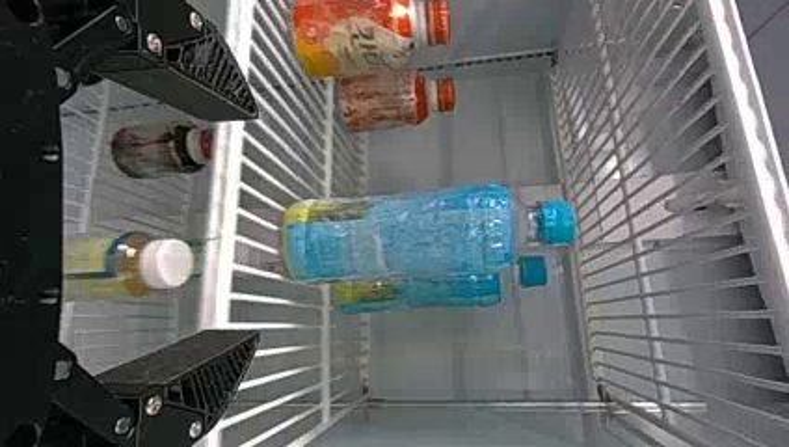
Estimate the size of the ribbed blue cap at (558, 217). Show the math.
Physical span ~ 3.0 cm
Edge pixels: (558, 202), (558, 244)
Span in pixels = 244 - 202 = 42 px
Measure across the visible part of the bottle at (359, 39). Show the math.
Physical span ~ 12.7 cm
Edge pixels: (294, 39), (449, 39)
Span in pixels = 449 - 294 = 155 px
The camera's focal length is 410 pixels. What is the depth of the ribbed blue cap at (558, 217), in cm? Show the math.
Distance = focal length * physical span / span in pixels = 410 * 3.0 / 42 = 29.3 cm
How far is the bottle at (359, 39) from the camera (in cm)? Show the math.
Distance = focal length * physical span / span in pixels = 410 * 12.7 / 155 = 33.6 cm
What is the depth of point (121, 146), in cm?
47.2
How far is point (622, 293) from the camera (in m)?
0.502
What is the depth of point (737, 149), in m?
0.203
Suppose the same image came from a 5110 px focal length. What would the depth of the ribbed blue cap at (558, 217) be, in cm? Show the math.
Distance = focal length * physical span / span in pixels = 5110 * 3.0 / 42 = 365.0 cm
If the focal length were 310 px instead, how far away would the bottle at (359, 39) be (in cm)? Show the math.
Distance = focal length * physical span / span in pixels = 310 * 12.7 / 155 = 25.4 cm
